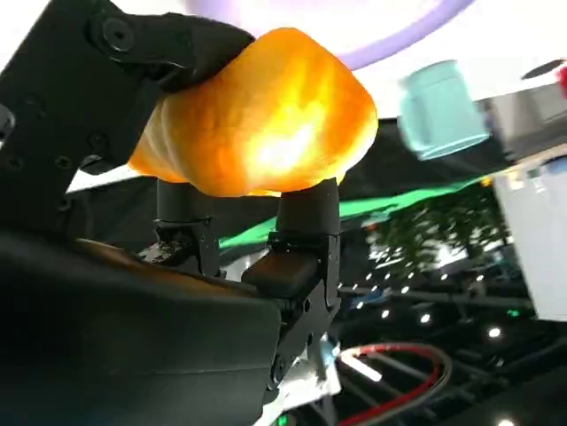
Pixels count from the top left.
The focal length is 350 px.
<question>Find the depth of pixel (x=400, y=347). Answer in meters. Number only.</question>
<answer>4.76</answer>
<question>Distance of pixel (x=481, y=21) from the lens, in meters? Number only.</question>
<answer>0.32</answer>
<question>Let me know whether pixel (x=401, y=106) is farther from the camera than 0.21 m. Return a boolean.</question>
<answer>true</answer>
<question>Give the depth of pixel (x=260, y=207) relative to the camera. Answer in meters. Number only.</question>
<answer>0.83</answer>
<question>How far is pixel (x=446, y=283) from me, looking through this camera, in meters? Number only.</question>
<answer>4.56</answer>
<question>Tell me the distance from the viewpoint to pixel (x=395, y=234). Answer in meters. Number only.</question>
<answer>4.11</answer>
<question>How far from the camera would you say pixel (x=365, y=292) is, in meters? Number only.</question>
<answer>5.23</answer>
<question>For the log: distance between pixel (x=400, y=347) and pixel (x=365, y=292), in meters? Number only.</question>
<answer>0.90</answer>
